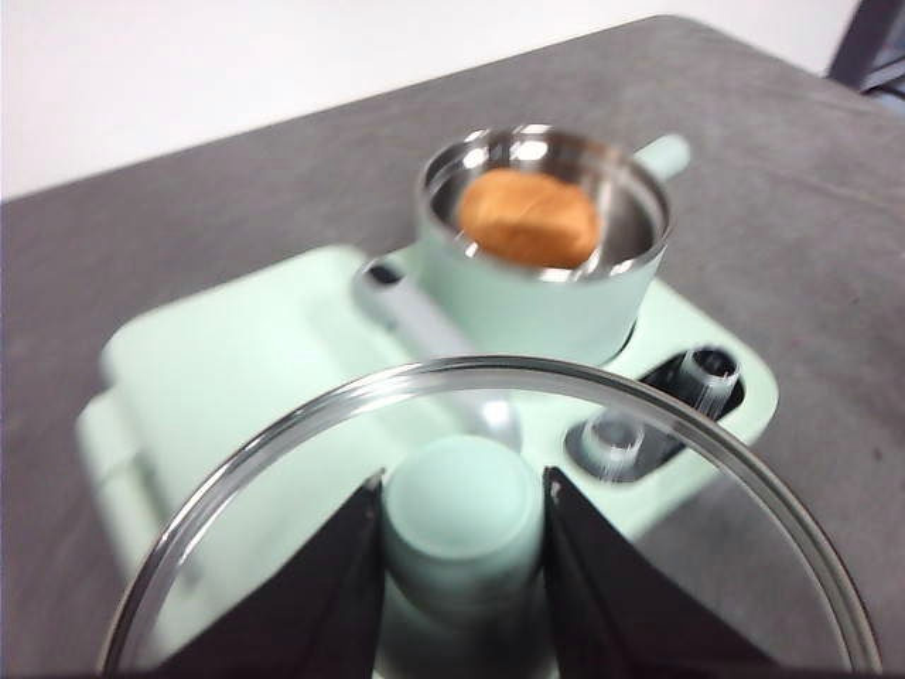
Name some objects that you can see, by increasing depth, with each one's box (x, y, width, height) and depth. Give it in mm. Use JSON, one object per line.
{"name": "mint green toy stove", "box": [76, 246, 702, 409], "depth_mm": 352}
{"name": "mint green pot", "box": [416, 124, 274, 241], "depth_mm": 367}
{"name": "orange bread", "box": [458, 168, 143, 101], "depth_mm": 391}

